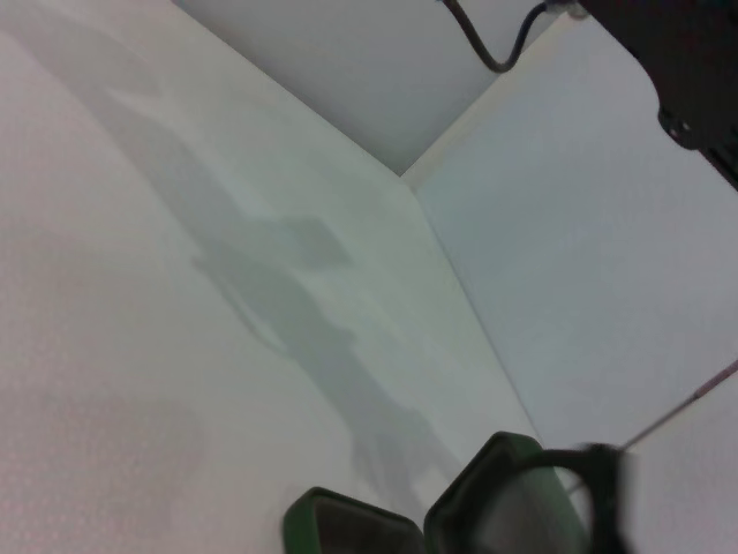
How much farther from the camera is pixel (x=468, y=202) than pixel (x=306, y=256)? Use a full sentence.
The range offset of pixel (x=468, y=202) beyond pixel (x=306, y=256) is 210mm.
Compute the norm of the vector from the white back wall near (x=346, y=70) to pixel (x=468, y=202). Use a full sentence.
The actual distance between the white back wall near (x=346, y=70) and pixel (x=468, y=202) is close to 177mm.
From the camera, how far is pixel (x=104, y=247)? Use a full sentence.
The camera depth at pixel (x=104, y=247) is 319mm.
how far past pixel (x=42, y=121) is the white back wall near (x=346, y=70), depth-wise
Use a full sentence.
The camera's distance to the white back wall near (x=346, y=70) is greater than its distance to pixel (x=42, y=121) by 336mm.
